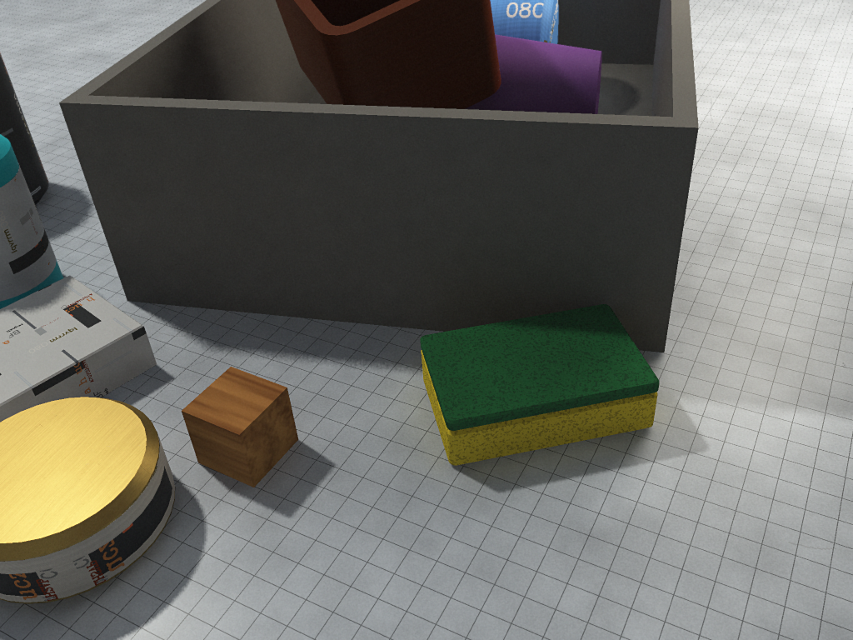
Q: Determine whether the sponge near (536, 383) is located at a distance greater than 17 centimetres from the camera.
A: Yep
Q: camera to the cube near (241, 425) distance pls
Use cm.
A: Roughly 33.9 centimetres
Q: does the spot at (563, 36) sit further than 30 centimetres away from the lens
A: Yep
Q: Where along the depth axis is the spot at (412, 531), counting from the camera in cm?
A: Roughly 33.0 centimetres
